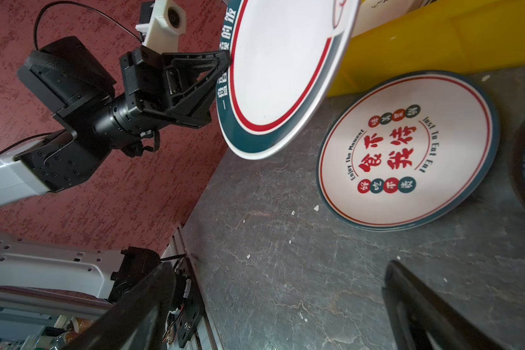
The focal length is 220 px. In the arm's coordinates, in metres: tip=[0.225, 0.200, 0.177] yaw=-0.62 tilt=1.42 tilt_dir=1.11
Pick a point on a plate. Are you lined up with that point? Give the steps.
Plate: at (408, 151)
Going straight down, the gripper lands at: (425, 341)
Gap right in the image ~ 0.068 m (measured parallel to the ground, though from here the point appears left of the landing spot)
Gap up in the image ~ 0.151 m
Image right, in the arm's axes = (cos(yaw), sin(yaw)) = (cos(-0.62), sin(-0.62)) = (0.814, -0.581)
Image up, in the arm's axes = (-sin(yaw), cos(yaw)) = (0.581, 0.814)
Move = gap right * image right + gap up * image up = 0.068 * (0.814, -0.581) + 0.151 * (0.581, 0.814) = (0.143, 0.083) m
Goal = tip + move = (0.225, 0.200) + (0.143, 0.083) = (0.368, 0.283) m
Distance to move = sqrt(0.143**2 + 0.083**2) = 0.165 m
Lined up (within 0.02 m)? 0.165 >= 0.02, so no
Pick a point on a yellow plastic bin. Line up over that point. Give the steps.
Yellow plastic bin: at (508, 17)
Going straight down, the gripper lands at: (425, 341)
Gap right in the image ~ 0.186 m
Gap up in the image ~ 0.162 m
Image right, in the arm's axes = (cos(yaw), sin(yaw)) = (cos(-0.62), sin(-0.62)) = (0.814, -0.581)
Image up, in the arm's axes = (-sin(yaw), cos(yaw)) = (0.581, 0.814)
Move = gap right * image right + gap up * image up = 0.186 * (0.814, -0.581) + 0.162 * (0.581, 0.814) = (0.246, 0.024) m
Goal = tip + move = (0.225, 0.200) + (0.246, 0.024) = (0.471, 0.224) m
Distance to move = sqrt(0.246**2 + 0.024**2) = 0.247 m
Lined up already (within 0.02 m)? 0.247 >= 0.02, so no
